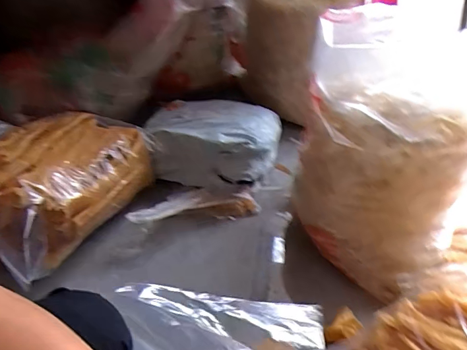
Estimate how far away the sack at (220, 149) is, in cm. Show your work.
Edge pixels: (142, 127), (281, 127)
Physical size: about 39.3 cm
Size in pixels = 281 - 142 = 139 px
Focal length: about 410 px
Distance from the camera = focal length * physical size / size in pixels = 410 * 39.3 / 139 = 115.9 cm
